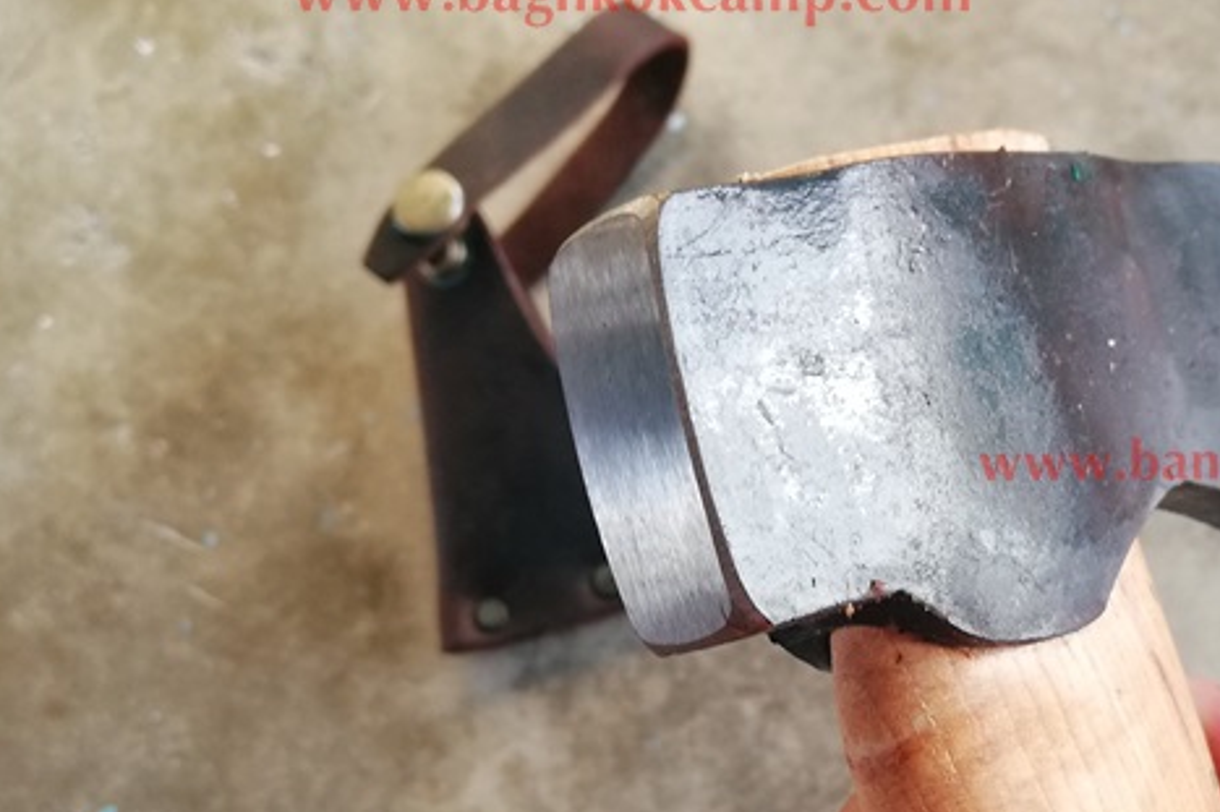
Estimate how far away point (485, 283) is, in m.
0.35
